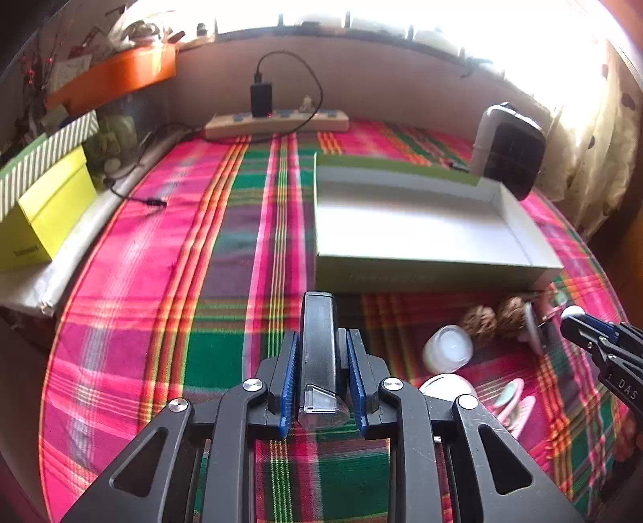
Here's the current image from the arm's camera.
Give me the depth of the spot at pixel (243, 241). 0.193 m
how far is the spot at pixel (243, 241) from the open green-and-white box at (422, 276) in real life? 0.138 m
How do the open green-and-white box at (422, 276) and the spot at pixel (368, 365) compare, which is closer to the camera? the spot at pixel (368, 365)
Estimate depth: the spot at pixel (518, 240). 0.220 m
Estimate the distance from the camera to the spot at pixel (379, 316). 0.156 m
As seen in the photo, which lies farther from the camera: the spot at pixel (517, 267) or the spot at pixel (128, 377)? the spot at pixel (517, 267)
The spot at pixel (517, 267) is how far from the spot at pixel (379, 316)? 0.118 m
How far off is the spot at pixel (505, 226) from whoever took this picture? 0.237 m
